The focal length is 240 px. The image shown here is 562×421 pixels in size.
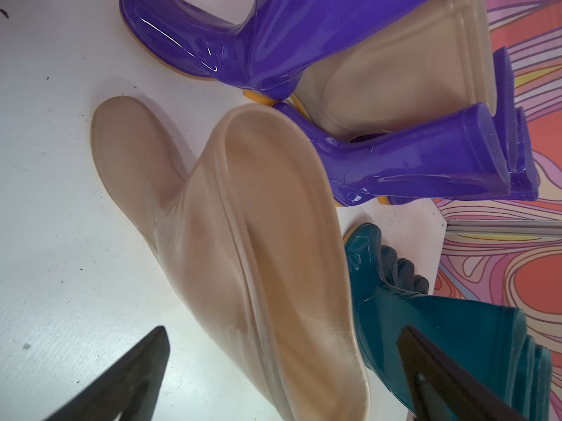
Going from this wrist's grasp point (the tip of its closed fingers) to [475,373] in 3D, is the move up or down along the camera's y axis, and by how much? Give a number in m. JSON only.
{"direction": "down", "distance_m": 0.131}

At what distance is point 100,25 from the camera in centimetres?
27.9

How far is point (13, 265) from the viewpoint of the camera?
237 millimetres

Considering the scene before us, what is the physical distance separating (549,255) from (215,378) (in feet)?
2.948

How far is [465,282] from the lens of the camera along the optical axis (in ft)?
2.484

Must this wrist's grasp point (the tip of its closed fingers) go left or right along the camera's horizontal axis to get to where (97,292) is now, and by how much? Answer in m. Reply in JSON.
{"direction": "left", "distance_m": 0.213}

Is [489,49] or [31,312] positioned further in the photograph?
[489,49]

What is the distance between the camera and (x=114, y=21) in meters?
0.287

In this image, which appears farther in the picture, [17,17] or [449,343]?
[449,343]

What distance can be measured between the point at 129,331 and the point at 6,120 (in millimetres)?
246

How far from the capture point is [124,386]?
7.1cm

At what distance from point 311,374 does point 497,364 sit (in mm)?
260

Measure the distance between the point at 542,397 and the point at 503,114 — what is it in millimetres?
398

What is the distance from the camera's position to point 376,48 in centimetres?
31.2

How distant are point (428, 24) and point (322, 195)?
0.279 meters

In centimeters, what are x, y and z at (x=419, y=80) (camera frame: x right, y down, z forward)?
(17.9, -15.7, 30.1)

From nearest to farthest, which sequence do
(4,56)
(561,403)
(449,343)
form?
(4,56)
(449,343)
(561,403)

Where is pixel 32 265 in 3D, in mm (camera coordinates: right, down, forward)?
(-257, 53, 245)

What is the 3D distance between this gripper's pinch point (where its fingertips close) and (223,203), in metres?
0.057

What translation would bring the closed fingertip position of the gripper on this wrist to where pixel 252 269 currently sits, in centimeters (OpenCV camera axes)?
(-1.2, -2.7, 0.1)

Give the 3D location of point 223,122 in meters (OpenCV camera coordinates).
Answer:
(-0.022, -0.032, 0.091)

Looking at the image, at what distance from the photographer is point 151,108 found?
1.013 feet

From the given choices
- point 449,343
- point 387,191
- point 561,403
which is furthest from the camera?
point 561,403

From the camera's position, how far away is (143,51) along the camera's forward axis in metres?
0.305

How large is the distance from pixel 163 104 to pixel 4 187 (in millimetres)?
181

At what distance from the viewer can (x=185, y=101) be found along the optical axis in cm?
33.4
